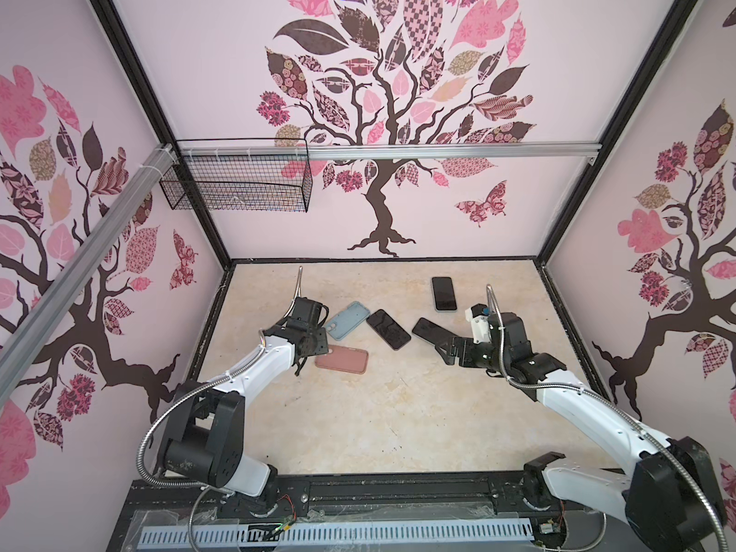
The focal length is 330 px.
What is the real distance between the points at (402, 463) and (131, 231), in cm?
84.8
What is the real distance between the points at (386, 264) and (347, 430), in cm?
61.3
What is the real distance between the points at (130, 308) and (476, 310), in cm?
80.6
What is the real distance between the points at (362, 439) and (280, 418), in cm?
22.7
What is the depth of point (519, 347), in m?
0.653
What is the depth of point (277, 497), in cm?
73.3
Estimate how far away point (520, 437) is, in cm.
84.4
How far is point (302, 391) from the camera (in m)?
0.921
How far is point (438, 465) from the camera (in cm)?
80.6
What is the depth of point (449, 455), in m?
0.820
